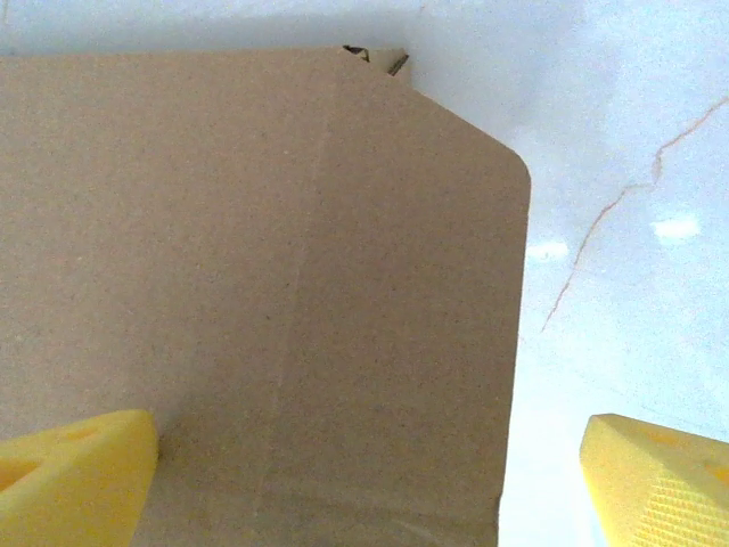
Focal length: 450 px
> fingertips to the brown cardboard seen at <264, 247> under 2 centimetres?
No
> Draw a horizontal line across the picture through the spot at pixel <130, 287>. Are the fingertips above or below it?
Below
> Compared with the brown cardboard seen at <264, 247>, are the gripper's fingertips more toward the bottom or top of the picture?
Bottom
